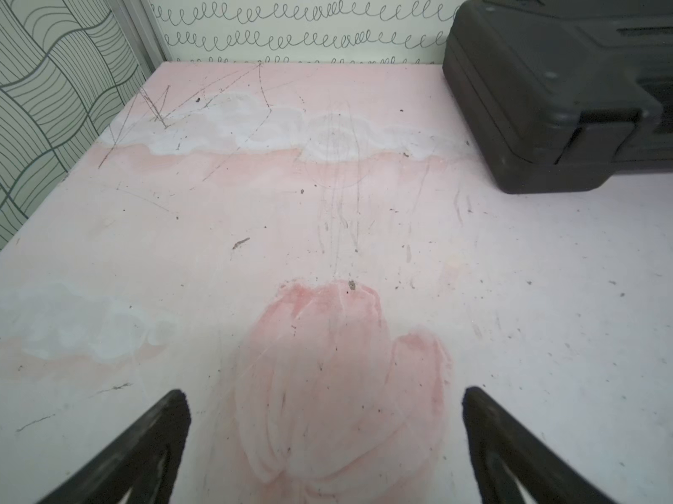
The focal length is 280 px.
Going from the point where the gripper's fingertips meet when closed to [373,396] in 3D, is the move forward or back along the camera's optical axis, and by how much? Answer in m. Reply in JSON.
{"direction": "forward", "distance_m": 0.047}

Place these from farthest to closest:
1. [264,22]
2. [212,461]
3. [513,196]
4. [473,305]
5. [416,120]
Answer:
1. [264,22]
2. [416,120]
3. [513,196]
4. [473,305]
5. [212,461]

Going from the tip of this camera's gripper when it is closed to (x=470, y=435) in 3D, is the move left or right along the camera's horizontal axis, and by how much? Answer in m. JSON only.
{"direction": "right", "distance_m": 0.047}

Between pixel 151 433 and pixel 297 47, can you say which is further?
pixel 297 47

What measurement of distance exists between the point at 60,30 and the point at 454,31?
38.7 cm

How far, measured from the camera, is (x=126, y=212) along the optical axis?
0.214m

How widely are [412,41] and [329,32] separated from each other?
100 mm

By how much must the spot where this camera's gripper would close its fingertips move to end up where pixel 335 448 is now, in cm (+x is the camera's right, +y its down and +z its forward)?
(0.3, 3.6, 3.6)

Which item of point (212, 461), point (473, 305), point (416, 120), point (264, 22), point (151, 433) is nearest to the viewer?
point (151, 433)

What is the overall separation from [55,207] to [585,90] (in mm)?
383

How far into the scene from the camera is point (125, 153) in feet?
0.837

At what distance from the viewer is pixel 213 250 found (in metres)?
0.193

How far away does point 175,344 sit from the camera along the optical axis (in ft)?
0.519

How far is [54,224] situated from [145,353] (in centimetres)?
14.3

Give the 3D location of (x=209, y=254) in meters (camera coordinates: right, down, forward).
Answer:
(-0.087, 0.001, 0.191)

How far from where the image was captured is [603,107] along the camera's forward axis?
0.165 m

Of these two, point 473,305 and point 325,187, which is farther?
point 325,187

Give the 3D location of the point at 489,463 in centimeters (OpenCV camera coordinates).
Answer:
(4.5, 5.8, 8.6)

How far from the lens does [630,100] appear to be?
0.167 m

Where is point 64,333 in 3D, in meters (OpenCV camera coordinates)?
(-0.162, 0.046, 0.162)

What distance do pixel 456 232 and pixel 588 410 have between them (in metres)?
0.108

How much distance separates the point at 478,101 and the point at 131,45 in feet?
1.375

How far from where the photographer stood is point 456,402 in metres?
0.142

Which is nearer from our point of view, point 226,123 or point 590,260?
point 590,260

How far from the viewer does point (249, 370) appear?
15.1 cm

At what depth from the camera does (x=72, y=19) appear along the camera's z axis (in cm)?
27.5

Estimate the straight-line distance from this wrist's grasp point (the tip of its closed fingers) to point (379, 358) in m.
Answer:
0.063
